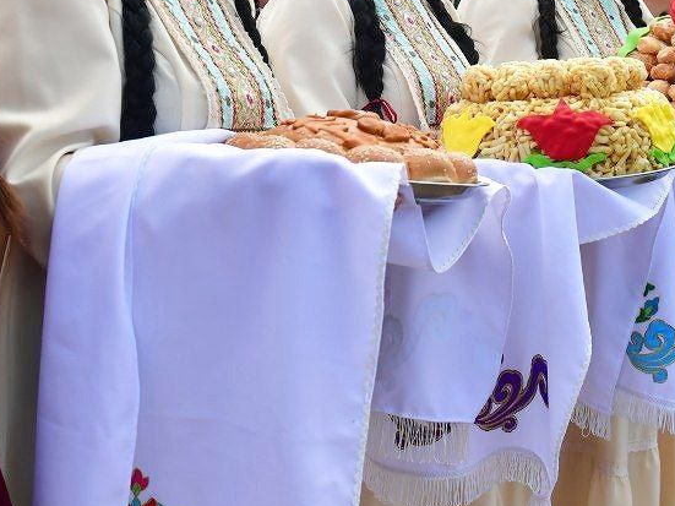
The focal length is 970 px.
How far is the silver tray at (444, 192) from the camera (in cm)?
165.6
